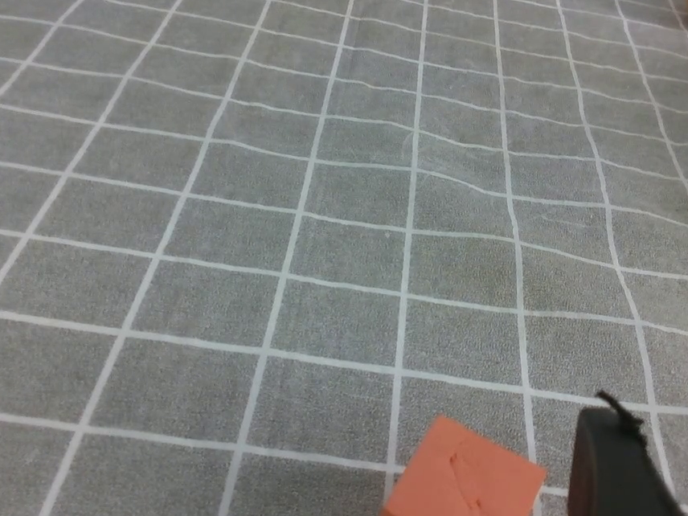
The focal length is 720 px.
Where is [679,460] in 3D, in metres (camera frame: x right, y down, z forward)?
(0.118, 0.071, 0.245)

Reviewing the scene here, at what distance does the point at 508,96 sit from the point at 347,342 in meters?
0.217

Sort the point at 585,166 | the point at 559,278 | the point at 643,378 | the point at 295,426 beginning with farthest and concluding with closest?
1. the point at 585,166
2. the point at 559,278
3. the point at 643,378
4. the point at 295,426

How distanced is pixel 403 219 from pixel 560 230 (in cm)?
7.5

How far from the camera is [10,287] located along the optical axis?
0.875 ft

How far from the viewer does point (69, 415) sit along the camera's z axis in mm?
232

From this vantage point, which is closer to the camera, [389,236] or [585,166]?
[389,236]

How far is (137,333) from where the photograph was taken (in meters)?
0.258

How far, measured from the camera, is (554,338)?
0.280m

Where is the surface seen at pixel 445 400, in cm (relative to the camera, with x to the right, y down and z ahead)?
(3.6, 5.0, 25.1)

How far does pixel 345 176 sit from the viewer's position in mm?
338

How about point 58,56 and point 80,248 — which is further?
point 58,56

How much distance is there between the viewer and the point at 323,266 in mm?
292

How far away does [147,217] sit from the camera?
0.992 ft

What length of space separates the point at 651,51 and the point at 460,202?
0.248 meters

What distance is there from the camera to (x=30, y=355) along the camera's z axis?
246 millimetres

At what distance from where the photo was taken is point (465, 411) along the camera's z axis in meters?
0.249

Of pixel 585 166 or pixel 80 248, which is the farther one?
pixel 585 166

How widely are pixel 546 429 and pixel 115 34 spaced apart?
30.7 cm

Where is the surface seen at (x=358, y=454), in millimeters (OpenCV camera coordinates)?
(5, 63, 232)

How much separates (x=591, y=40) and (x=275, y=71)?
0.754 feet

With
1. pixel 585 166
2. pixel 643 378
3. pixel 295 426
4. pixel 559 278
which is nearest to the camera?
pixel 295 426

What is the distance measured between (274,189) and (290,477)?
141mm
